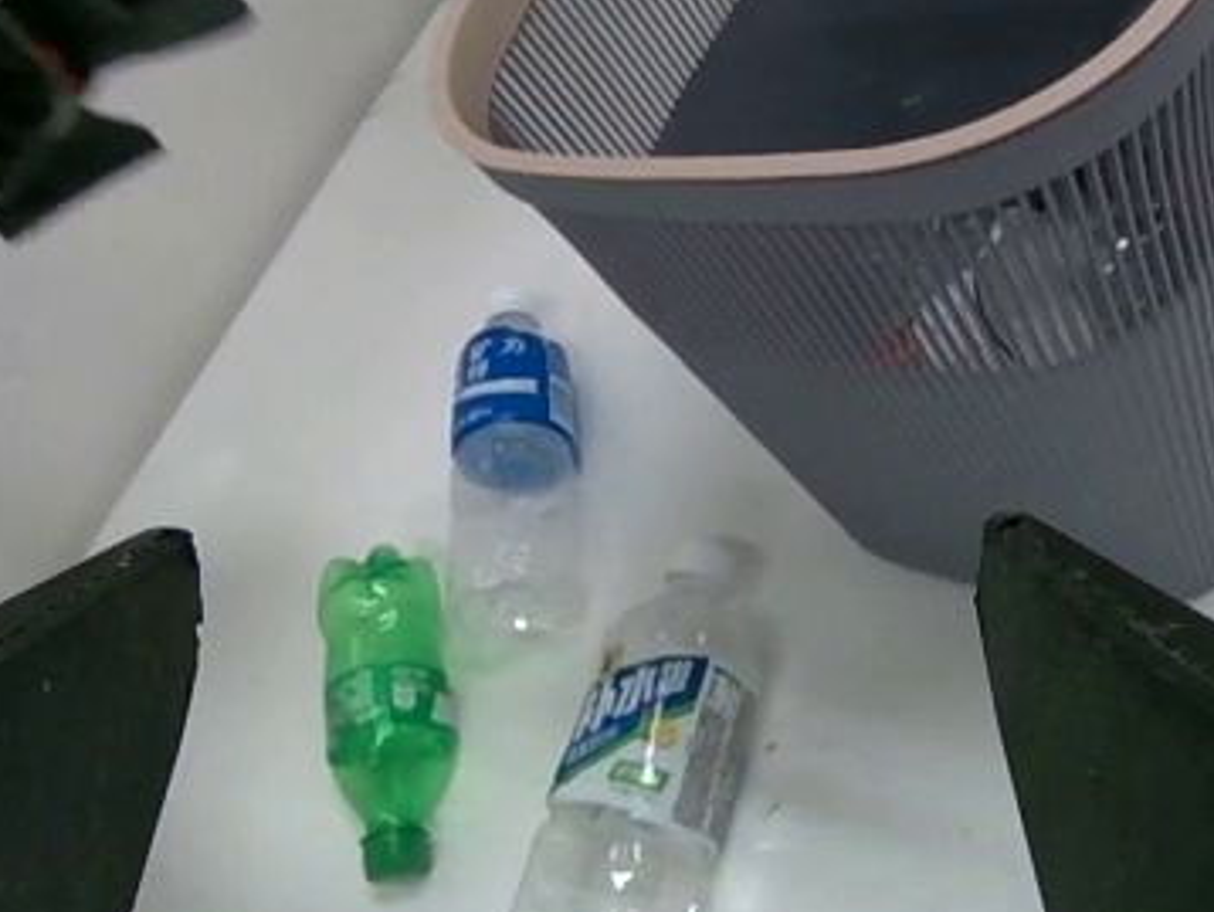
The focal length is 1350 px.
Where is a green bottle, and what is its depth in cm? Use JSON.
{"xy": [391, 703], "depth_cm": 63.1}
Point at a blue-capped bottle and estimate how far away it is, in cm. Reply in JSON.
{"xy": [517, 432], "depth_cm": 68.7}
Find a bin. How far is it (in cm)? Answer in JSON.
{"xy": [879, 28], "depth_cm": 57.9}
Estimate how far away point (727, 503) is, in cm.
66.1
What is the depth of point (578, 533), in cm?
69.4
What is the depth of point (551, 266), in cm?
82.3
